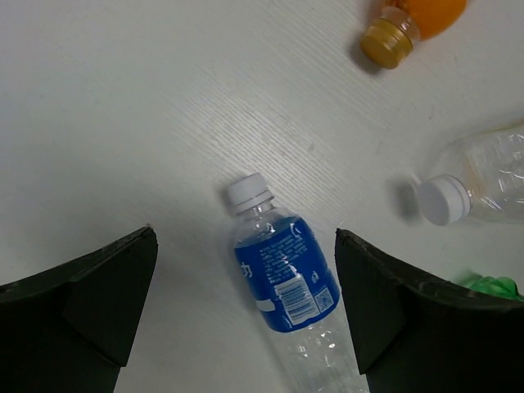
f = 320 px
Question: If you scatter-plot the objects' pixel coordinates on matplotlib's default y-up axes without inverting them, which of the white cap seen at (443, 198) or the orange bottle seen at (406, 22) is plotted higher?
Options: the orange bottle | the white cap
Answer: the white cap

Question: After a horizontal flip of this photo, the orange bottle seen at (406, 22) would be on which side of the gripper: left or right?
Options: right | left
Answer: left

